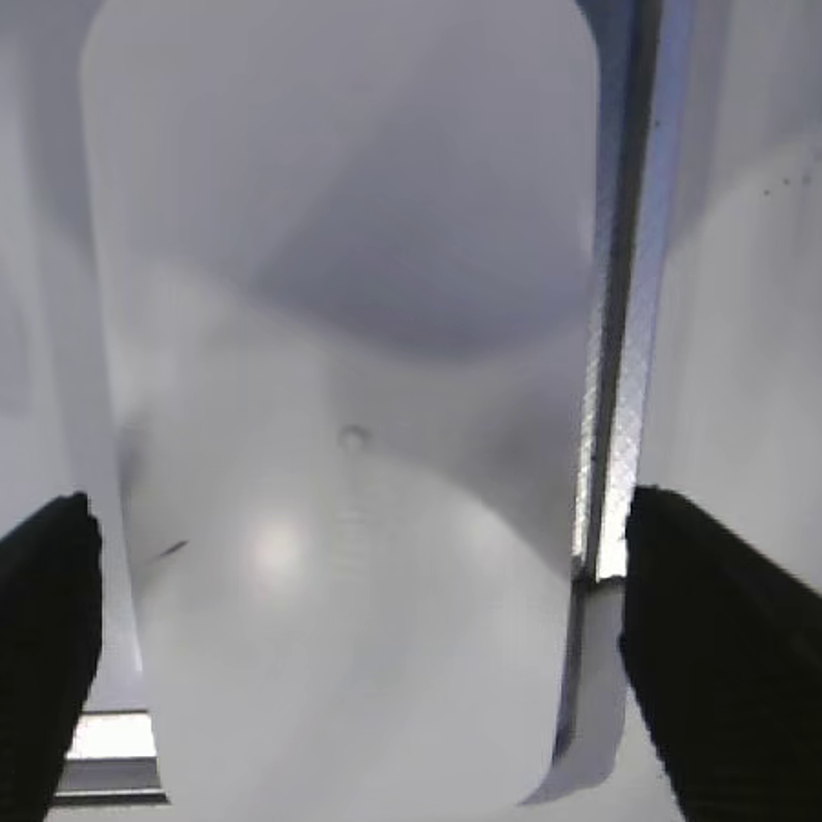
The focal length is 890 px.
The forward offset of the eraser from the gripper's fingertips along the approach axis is 0.8 cm.
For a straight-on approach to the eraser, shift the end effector 0.2 cm to the left and 2.2 cm up.
